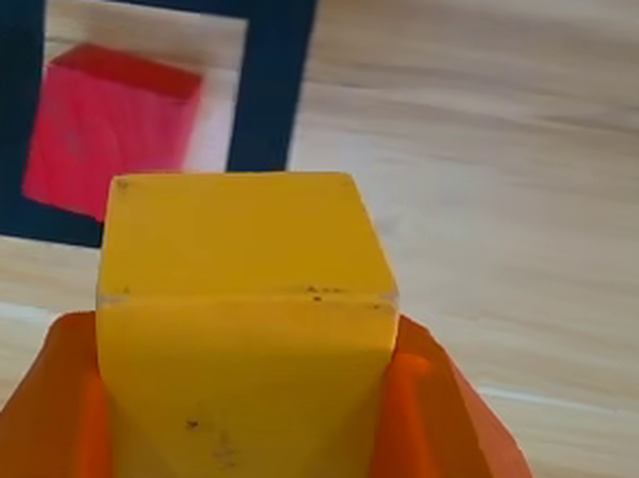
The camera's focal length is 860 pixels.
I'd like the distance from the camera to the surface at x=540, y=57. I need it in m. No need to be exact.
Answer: 0.27 meters
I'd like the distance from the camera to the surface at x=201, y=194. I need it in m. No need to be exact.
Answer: 0.14 meters
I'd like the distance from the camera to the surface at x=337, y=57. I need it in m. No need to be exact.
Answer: 0.27 meters
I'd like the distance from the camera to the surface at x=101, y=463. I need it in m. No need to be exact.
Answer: 0.11 meters
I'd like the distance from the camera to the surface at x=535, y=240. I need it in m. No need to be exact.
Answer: 0.29 meters
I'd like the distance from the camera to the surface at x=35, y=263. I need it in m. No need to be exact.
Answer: 0.29 meters
